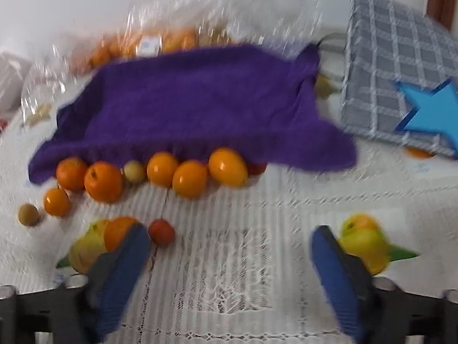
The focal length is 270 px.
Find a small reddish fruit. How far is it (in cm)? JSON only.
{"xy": [161, 233], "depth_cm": 21.7}
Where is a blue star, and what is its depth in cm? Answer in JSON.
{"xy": [448, 114], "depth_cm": 25.2}
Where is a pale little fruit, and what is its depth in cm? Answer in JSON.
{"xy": [133, 170], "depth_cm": 26.8}
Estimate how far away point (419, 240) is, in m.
0.187
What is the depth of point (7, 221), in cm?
25.9
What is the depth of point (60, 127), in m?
0.315
